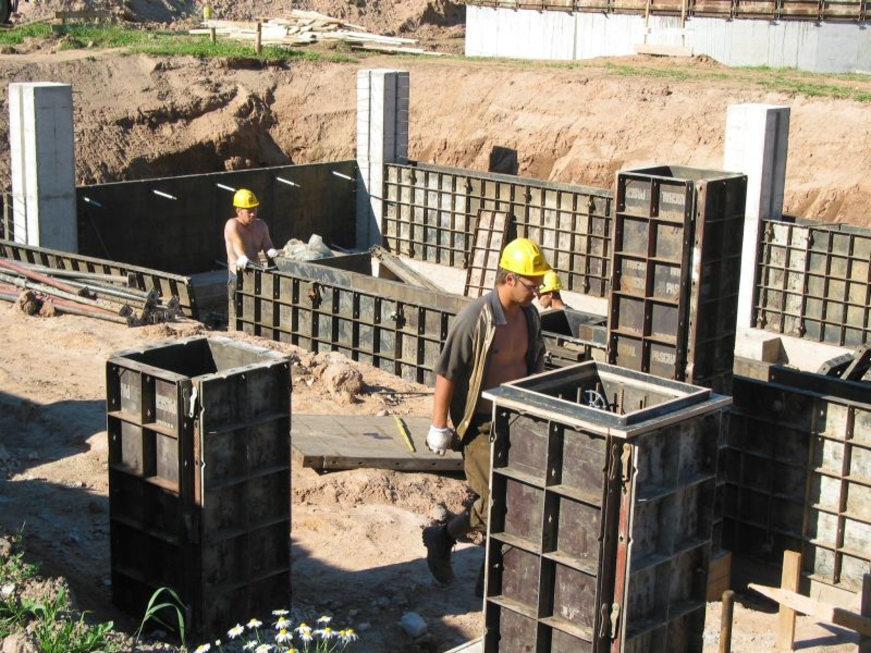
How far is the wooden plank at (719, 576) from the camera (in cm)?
967.2
